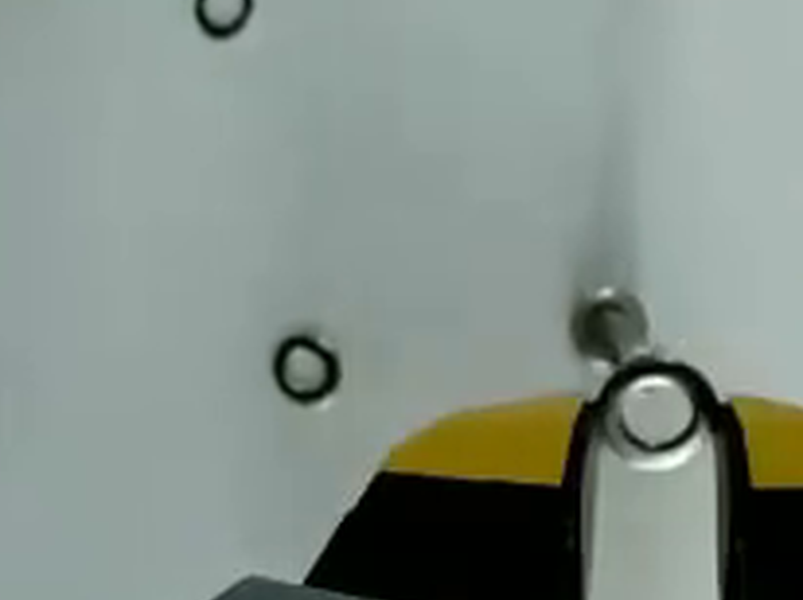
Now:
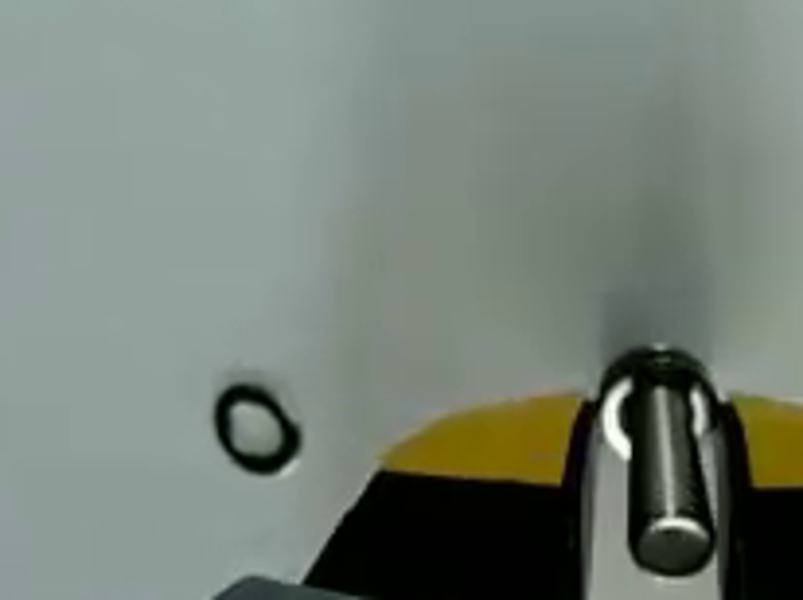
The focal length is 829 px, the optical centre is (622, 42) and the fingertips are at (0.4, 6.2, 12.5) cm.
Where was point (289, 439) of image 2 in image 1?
[330, 376]
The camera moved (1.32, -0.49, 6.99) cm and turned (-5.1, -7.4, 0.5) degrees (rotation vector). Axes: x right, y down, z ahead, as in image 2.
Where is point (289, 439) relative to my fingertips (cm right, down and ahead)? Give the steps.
In image 1: (330, 376)
Lens distortion: large, but it mostly cancels out here
Corrected for the turn = (330, 376) rotated by (5.1, 7.4, -0.5) degrees = (455, 285)
Parallax in x = 455 - 289 = 166 px
Pixels from centre = 455 - 622 = -167 px
Depth = (focal length * move right - pixels from centre * move ahead) / parallax = (829 * 1.32 - (-167) * 6.99) / 166 = (1094.28 - (-1167.33)) / 166 = 2261.61 / 166 = 13.6 cm
Right of the camera ≈ -6.4 cm
Down from the camera ≈ 7.6 cm
Offset = (right, down, depth) - fingertips = (-6.4, 7.6, 13.6) - (0.4, 6.2, 12.5) = (-6.8, 1.4, 1.1) cm
Would the fingertips close on that exact spot? no
